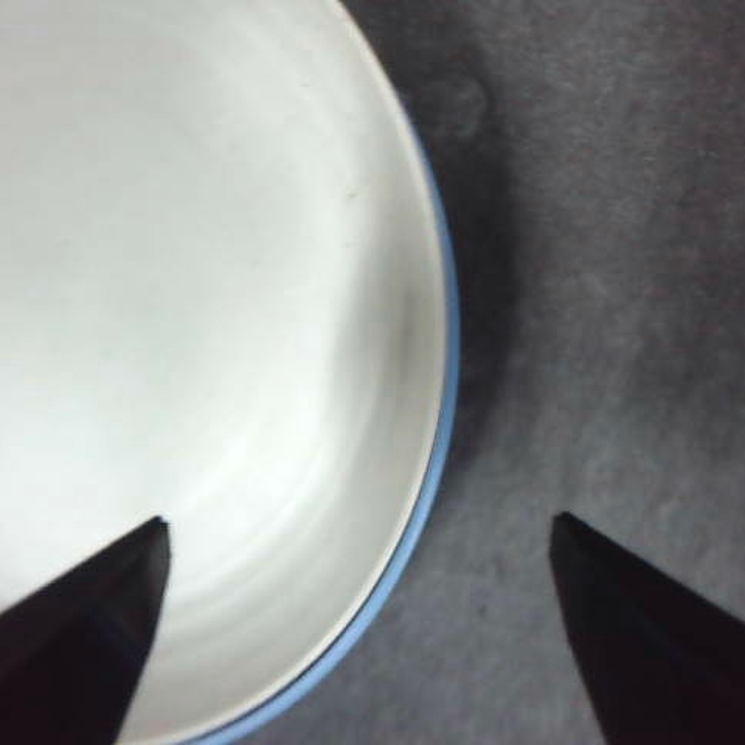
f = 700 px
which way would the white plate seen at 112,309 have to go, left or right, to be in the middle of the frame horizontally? Right.
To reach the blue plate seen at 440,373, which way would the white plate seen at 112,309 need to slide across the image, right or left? Right.
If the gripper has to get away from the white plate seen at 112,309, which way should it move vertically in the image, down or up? Down.
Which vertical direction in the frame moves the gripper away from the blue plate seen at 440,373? Down.
